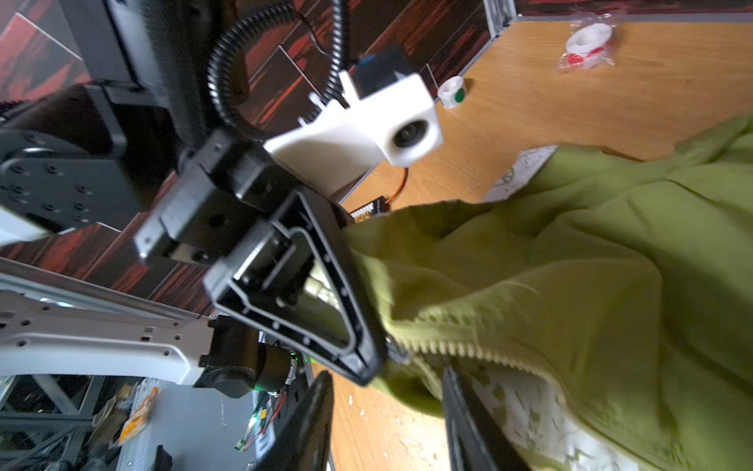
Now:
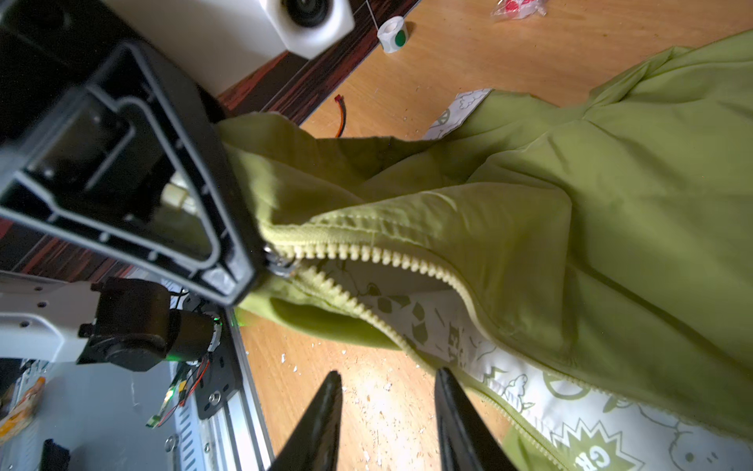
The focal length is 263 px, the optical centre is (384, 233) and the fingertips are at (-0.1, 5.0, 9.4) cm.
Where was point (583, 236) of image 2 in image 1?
[677, 306]
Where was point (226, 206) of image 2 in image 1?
[359, 305]
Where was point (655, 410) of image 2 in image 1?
out of view
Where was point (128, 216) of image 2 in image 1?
[278, 300]
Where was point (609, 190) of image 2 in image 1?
[708, 261]
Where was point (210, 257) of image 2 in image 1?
[348, 345]
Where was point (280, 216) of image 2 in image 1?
[395, 311]
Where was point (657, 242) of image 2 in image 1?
out of view
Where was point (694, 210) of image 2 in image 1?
out of view
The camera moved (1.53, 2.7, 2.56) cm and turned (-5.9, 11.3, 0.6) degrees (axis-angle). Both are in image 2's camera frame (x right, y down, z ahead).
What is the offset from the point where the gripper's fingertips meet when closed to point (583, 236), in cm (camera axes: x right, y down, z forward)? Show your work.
In image 1: (677, 306)
Lens distortion: small, but non-square pixels can throw off triangulation
Depth ≈ 22.4 cm
Right of the camera = (x - centre x) · depth / focal length = (583 - 384) · 22.4 / 263 = 16.9 cm
Down from the camera = (y - centre y) · depth / focal length = (236 - 233) · 22.4 / 263 = 0.3 cm
From the fingertips = (right, down, depth) - fingertips = (16.9, 0.3, 22.4) - (-0.1, 5.0, 9.4) = (17.0, -4.7, 13.0) cm
Between the fingers? no
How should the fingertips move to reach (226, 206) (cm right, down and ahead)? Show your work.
In image 1: (359, 305)
Lens distortion: small, but non-square pixels can throw off triangulation
Depth ≈ 7.5 cm
Right of the camera = (x - centre x) · depth / focal length = (226 - 384) · 7.5 / 263 = -4.5 cm
Down from the camera = (y - centre y) · depth / focal length = (206 - 233) · 7.5 / 263 = -0.8 cm
From the fingertips = (right, down, depth) - fingertips = (-4.5, -0.8, 7.5) - (-0.1, 5.0, 9.4) = (-4.4, -5.8, -1.9) cm
Between the fingers? no
